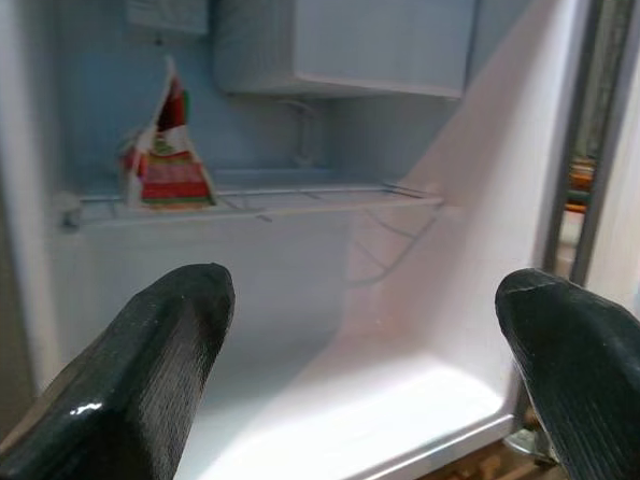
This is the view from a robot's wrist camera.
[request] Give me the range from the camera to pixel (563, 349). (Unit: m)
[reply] 0.075
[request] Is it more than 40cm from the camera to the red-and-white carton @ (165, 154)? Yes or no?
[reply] no
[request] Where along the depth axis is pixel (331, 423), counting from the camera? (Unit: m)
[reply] 0.388
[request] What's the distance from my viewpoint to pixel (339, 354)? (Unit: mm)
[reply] 493
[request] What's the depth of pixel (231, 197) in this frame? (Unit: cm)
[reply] 40.8
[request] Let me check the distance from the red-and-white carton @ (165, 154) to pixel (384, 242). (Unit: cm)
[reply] 28.3
